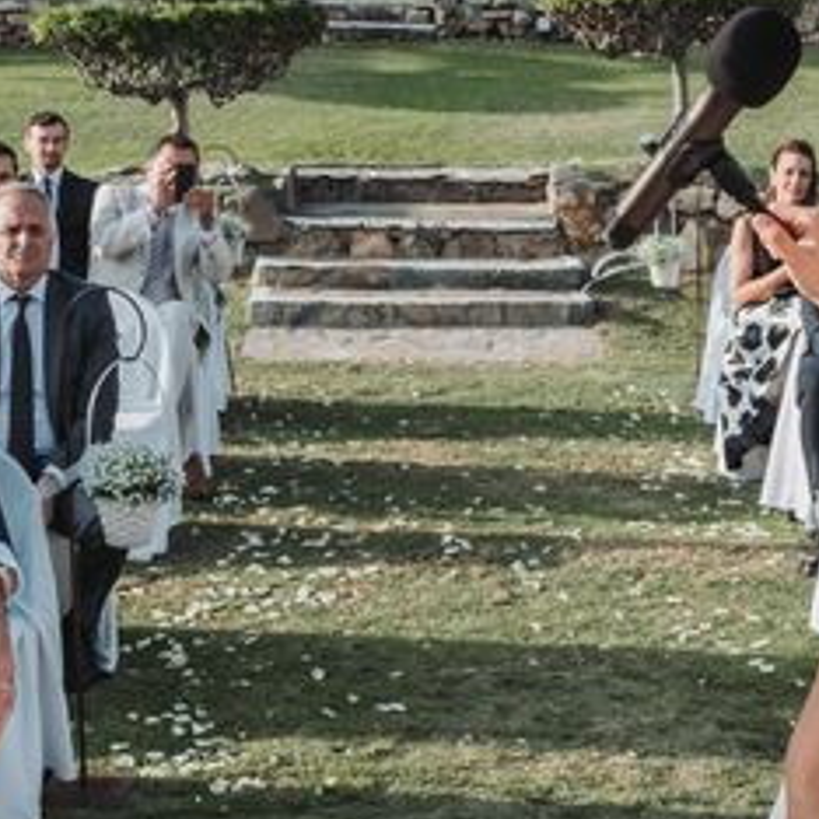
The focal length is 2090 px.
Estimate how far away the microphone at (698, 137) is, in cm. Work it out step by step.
Edges: (766, 5), (625, 249)
Real span parallel to the image plane ≈ 37.4 cm
Span in pixels = √((766 - 625)² + (249 - 5)²) = 282 px
Depth = focal length × real span / span in pixels = 2090 × 37.4 / 282 = 277.2 cm
